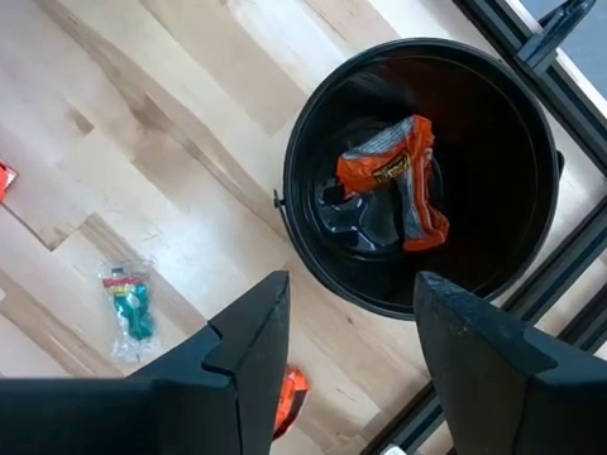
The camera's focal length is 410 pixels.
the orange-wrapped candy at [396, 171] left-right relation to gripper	right
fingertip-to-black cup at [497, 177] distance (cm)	19.3
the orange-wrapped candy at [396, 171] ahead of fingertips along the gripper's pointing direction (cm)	19.8
